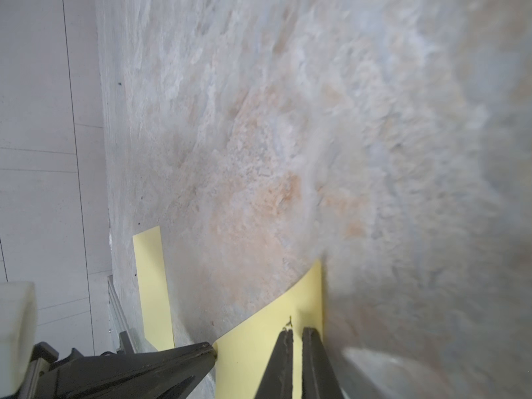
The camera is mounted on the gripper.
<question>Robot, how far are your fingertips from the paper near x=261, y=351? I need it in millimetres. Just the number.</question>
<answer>47</answer>
